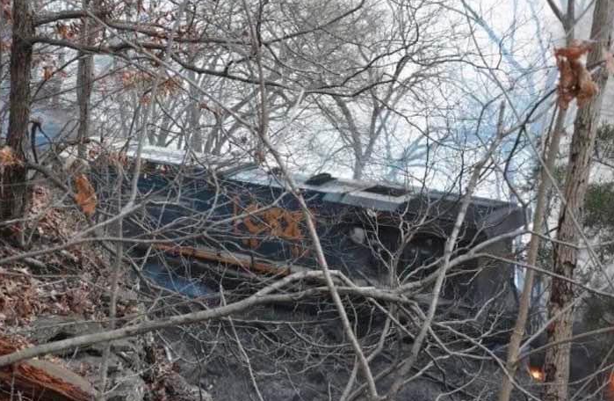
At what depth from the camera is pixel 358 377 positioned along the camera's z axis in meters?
8.65

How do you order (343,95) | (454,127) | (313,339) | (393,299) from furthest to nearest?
(454,127)
(313,339)
(343,95)
(393,299)

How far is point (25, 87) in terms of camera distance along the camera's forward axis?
6900mm

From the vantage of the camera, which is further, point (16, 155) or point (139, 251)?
point (139, 251)

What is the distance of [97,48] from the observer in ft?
19.2

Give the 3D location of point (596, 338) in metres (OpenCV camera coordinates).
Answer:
(3.88, 1.84, 8.88)

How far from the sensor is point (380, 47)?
451 inches

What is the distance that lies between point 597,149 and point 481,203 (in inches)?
67.7

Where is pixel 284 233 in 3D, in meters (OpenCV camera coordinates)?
(-0.33, 0.48, 9.72)

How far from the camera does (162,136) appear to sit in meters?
15.6

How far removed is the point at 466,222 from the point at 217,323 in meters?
3.69

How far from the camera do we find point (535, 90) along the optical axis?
51.8 feet

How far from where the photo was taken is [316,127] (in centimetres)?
1888

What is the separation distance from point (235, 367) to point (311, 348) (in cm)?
215

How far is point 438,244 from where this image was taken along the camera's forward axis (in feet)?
31.2

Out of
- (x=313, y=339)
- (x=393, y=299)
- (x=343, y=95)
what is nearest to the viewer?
(x=393, y=299)

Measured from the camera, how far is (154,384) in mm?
7871

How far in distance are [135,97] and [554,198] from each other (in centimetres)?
517

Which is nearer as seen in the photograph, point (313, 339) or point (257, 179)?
point (313, 339)

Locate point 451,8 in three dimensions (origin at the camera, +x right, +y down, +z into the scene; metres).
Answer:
(1.06, -1.41, 5.00)

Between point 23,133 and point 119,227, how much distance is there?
3600mm

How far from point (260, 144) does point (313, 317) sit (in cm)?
575

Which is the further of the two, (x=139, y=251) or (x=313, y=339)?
(x=139, y=251)
